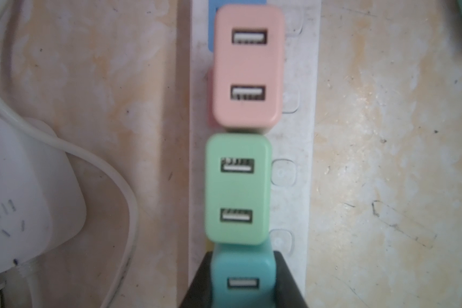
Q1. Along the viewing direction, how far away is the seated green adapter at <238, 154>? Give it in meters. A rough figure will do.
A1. 0.07 m.

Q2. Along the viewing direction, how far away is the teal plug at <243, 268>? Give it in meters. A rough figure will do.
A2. 0.07 m.

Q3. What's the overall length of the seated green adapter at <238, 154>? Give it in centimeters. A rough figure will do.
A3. 4 cm.

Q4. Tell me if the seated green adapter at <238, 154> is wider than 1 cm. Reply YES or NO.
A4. YES.

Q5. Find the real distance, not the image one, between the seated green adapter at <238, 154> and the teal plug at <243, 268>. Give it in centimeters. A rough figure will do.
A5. 4 cm.

